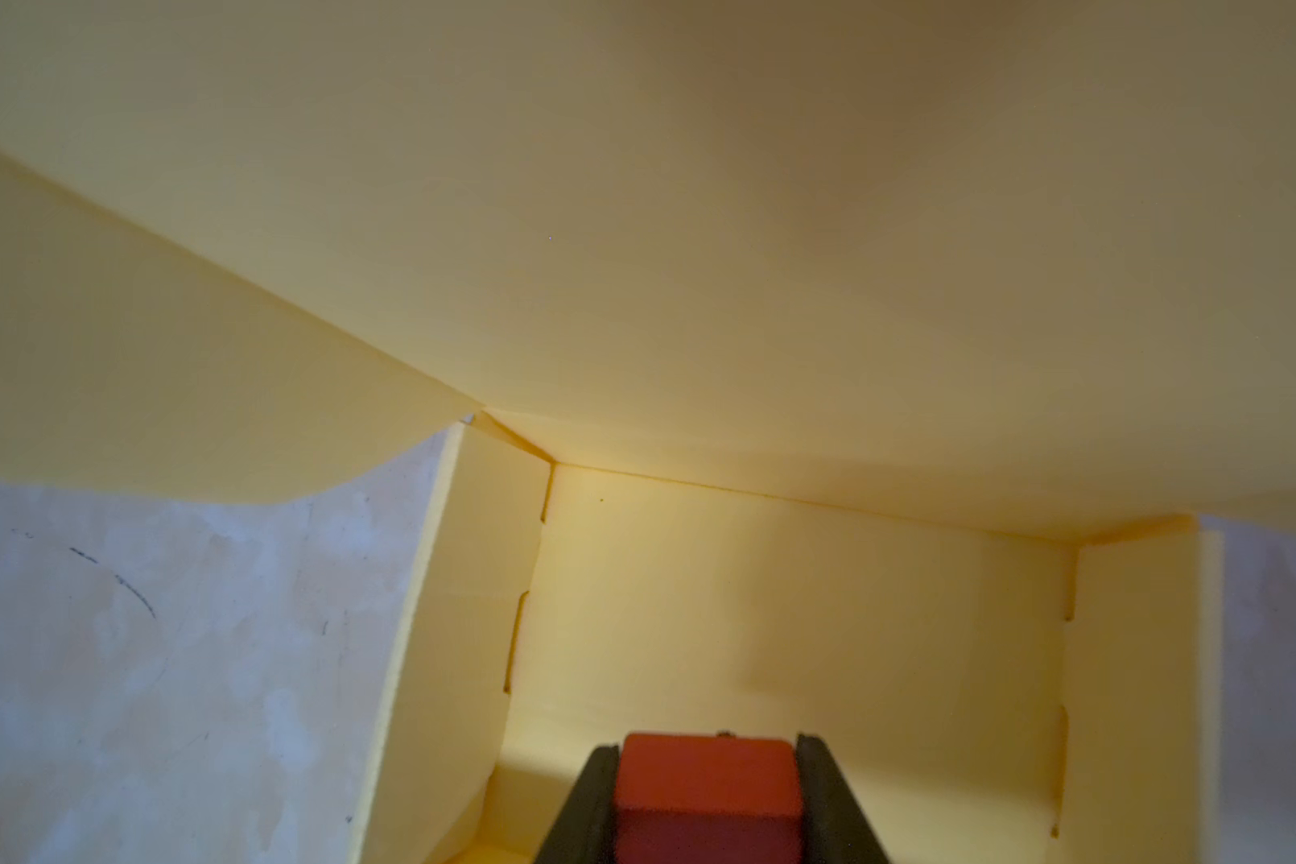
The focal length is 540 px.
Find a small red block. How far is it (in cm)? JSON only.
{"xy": [711, 807], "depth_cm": 7.6}
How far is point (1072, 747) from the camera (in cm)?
12.6
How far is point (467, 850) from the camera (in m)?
0.145
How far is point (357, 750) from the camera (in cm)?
16.0
